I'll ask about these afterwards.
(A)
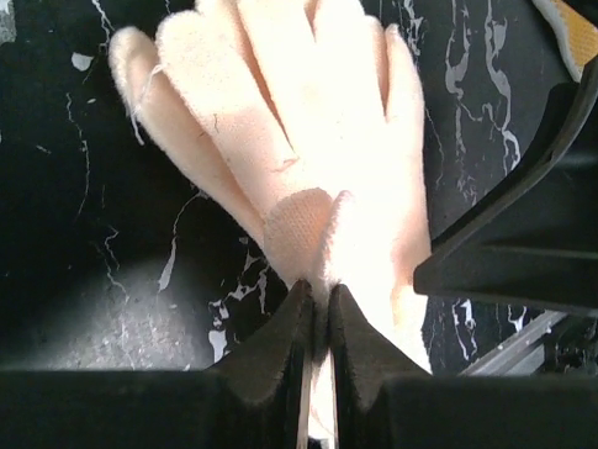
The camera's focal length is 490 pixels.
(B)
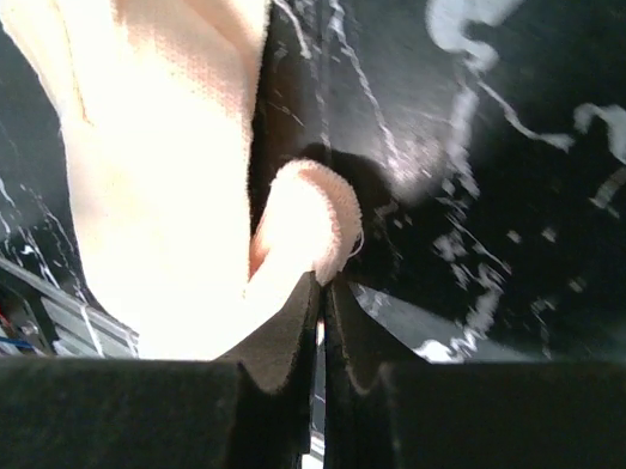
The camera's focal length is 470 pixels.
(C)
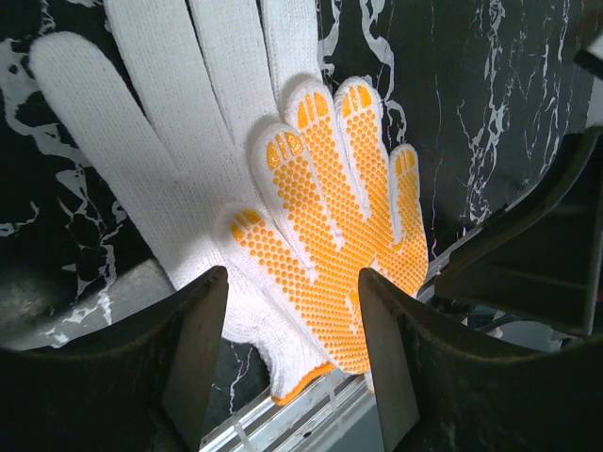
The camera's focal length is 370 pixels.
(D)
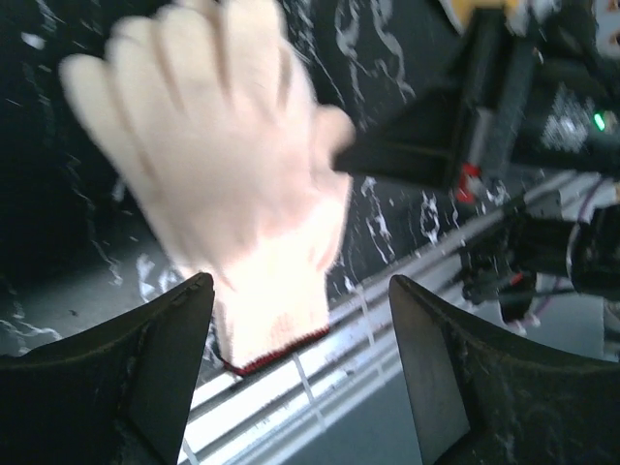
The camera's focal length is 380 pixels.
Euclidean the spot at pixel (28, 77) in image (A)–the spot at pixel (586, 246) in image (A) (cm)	20
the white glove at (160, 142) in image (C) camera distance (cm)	14
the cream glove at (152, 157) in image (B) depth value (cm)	15
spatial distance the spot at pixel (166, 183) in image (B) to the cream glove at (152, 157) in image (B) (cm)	1
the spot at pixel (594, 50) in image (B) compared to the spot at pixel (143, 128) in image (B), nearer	spot at pixel (594, 50) in image (B)
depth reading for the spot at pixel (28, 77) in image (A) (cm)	14
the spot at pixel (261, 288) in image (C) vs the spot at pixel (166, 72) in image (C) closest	spot at pixel (166, 72) in image (C)
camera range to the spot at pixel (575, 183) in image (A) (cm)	19
